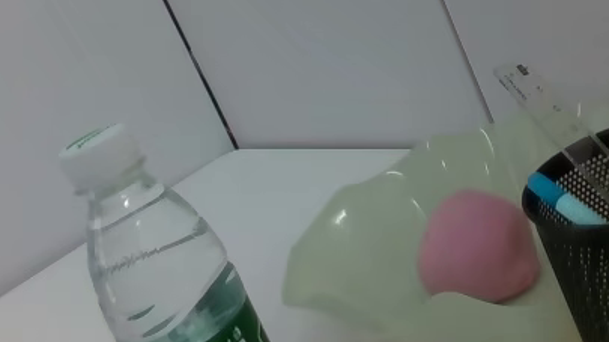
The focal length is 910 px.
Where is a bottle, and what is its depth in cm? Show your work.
Location: (172, 297)
Endpoints: (107, 322), (228, 261)
Span in pixels = √((228 − 107)² + (322 − 261)²) = 136 px
True span ≈ 5.7 cm
Depth = focal length × true span / span in pixels = 910 × 5.7 / 136 = 38.1 cm
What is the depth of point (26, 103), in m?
0.894
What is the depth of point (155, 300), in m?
0.385
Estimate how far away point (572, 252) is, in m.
0.309
